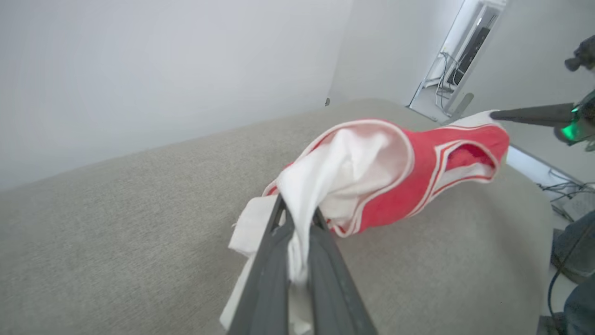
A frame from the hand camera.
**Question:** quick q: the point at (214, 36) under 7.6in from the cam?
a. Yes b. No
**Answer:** b. No

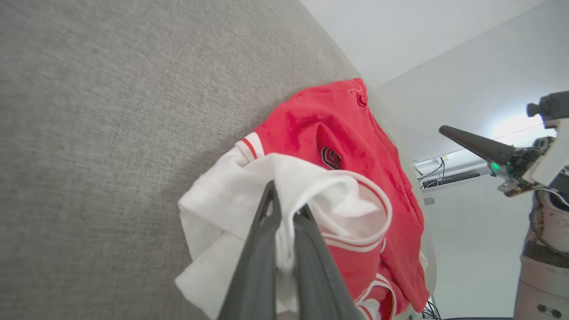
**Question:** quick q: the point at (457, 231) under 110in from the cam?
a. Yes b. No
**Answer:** a. Yes

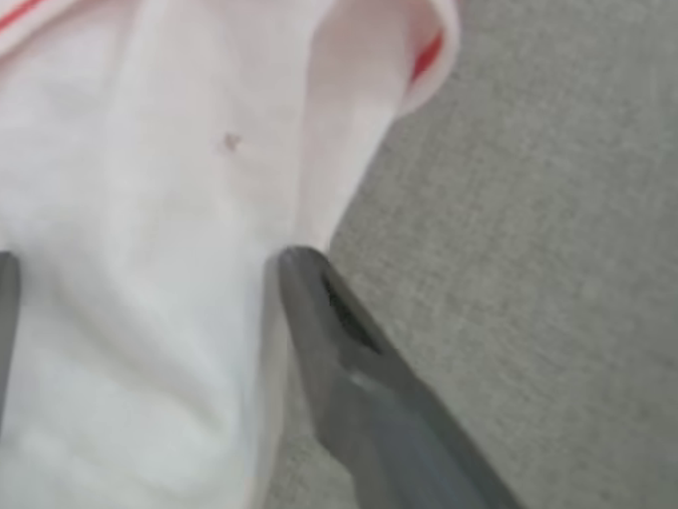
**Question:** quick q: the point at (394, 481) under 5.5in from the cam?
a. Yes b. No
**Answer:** a. Yes

